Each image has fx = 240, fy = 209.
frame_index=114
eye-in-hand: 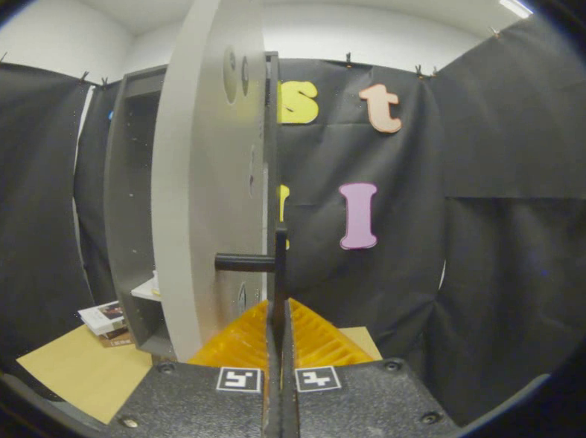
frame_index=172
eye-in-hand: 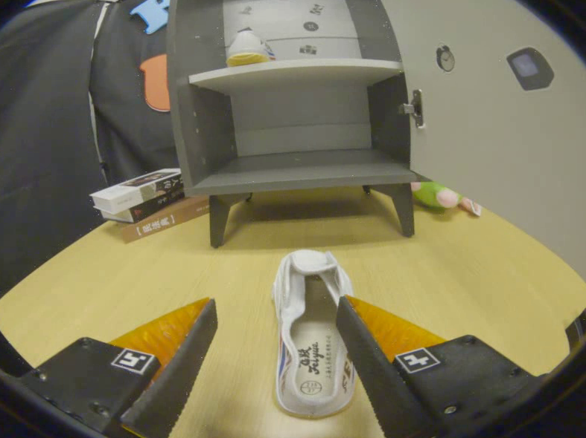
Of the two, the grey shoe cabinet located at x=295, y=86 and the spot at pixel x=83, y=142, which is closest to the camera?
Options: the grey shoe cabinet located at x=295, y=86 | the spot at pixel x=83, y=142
the grey shoe cabinet located at x=295, y=86
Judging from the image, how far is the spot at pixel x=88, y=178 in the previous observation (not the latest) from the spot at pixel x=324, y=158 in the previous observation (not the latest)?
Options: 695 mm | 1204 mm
1204 mm
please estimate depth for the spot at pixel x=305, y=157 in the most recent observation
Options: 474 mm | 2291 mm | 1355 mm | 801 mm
474 mm
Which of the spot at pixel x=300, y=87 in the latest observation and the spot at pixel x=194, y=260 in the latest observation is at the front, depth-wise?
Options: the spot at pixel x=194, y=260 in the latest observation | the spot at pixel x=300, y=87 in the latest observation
the spot at pixel x=194, y=260 in the latest observation
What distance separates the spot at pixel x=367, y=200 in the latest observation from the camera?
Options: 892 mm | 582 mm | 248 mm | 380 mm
582 mm
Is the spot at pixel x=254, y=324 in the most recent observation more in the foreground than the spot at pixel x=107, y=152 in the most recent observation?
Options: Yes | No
Yes
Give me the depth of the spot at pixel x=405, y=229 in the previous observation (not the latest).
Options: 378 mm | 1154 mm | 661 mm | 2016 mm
1154 mm
